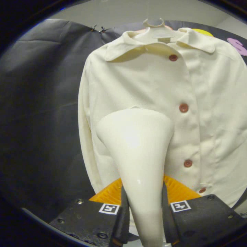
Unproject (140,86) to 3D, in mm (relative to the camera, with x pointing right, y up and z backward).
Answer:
(26, 69, -171)

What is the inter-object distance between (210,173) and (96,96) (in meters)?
0.273

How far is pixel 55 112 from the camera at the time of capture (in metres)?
0.402

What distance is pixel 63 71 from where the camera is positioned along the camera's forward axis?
1.344ft

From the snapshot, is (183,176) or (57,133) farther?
(57,133)

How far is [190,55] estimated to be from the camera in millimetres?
136

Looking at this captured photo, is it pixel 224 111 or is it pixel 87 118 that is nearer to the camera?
pixel 224 111

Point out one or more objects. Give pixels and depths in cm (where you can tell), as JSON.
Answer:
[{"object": "steamer", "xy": [136, 147]}, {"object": "hanger", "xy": [157, 32]}, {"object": "cream buttoned shirt", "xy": [214, 113], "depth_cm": 13.5}]

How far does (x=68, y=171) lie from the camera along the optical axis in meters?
0.394

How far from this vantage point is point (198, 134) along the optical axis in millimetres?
146

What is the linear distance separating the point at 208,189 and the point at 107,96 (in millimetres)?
293

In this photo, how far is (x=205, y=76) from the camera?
5.30 inches

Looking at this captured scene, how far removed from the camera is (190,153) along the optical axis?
0.151m

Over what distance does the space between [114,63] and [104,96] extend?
0.253 feet

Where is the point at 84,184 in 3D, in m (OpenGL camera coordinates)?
(-0.190, -0.301, -0.400)

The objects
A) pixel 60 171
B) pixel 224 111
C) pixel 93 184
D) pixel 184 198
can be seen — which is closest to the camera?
pixel 184 198

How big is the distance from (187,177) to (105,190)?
143mm

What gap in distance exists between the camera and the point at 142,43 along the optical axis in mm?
146
